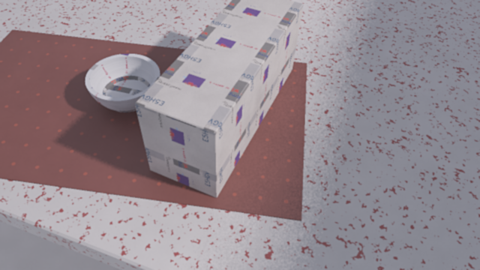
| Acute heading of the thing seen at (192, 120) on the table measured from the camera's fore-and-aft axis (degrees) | 22 |
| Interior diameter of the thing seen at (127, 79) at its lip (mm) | 68 |
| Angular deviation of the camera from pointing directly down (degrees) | 42 |
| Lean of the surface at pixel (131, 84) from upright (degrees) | 90 |
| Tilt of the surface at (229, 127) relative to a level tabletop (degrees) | 90 |
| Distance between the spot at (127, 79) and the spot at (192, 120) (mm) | 190 |
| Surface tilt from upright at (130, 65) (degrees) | 20 |
